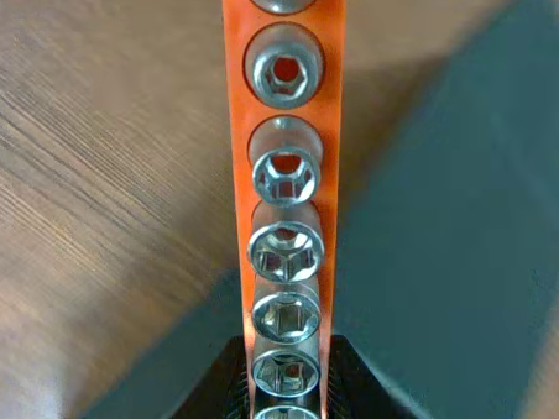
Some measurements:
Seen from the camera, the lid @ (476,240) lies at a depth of 24.3 centimetres.
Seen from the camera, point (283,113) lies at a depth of 7.3 centimetres.
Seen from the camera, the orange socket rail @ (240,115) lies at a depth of 7.4 centimetres.
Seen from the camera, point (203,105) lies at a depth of 22.5 centimetres.
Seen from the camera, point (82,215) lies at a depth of 22.9 centimetres.
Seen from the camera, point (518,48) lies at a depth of 25.1 centimetres.
